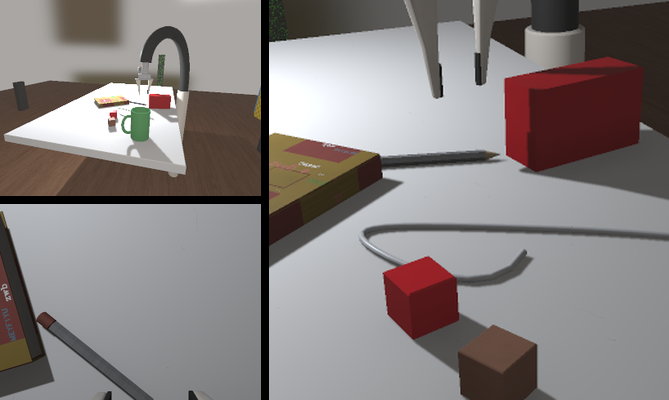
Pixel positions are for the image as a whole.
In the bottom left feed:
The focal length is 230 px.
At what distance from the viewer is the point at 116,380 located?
0.183 metres

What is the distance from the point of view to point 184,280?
0.190m

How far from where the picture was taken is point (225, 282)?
18.9 centimetres

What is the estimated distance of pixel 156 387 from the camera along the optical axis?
0.191m

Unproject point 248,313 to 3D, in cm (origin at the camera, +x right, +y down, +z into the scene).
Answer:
(10.0, 1.0, 18.7)

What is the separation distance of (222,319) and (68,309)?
13.0 cm

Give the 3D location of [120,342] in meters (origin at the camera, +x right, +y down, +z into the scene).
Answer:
(-0.008, 0.034, 0.193)

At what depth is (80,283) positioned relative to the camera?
0.195 m

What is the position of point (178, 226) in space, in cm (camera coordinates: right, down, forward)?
(4.0, -6.4, 19.1)

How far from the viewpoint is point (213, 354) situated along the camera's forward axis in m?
0.189

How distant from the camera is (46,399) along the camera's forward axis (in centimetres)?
19.6

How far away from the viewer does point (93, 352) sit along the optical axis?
0.613 feet

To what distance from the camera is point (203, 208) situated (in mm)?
190
